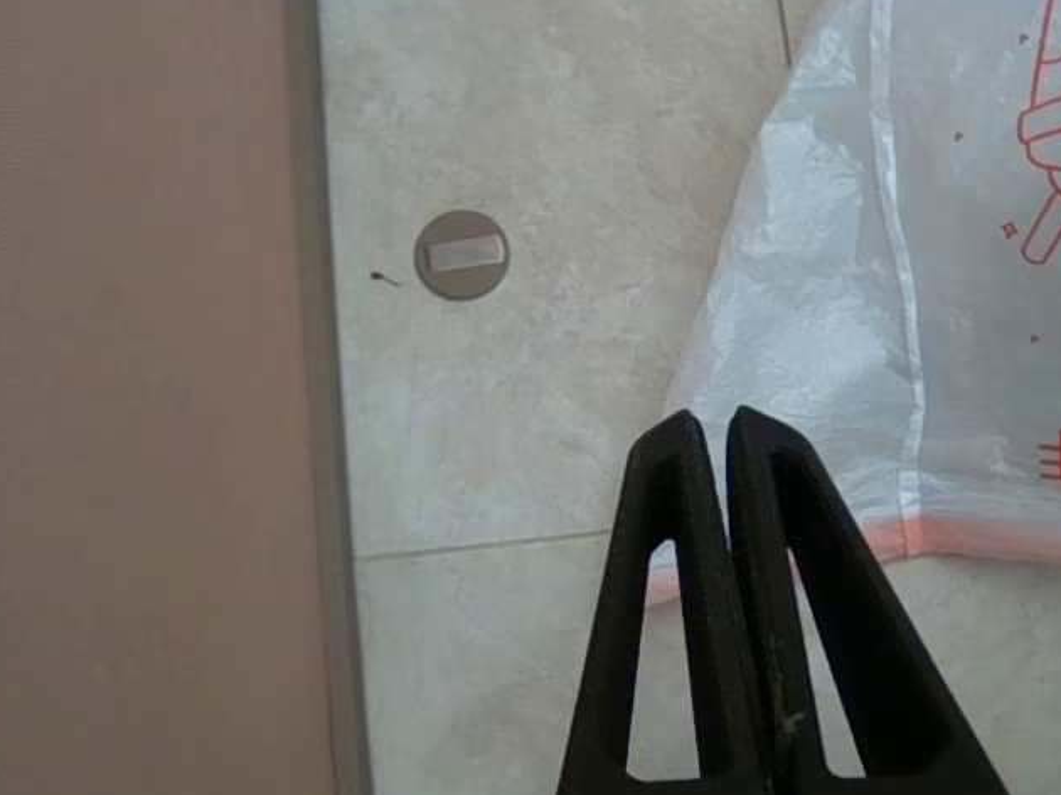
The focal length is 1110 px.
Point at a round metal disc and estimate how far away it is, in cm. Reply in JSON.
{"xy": [458, 243], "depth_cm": 69.9}
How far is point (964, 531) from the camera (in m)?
0.625
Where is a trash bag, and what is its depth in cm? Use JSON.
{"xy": [989, 310], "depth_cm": 57.5}
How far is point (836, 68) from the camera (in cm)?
58.5
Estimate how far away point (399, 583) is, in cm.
65.2
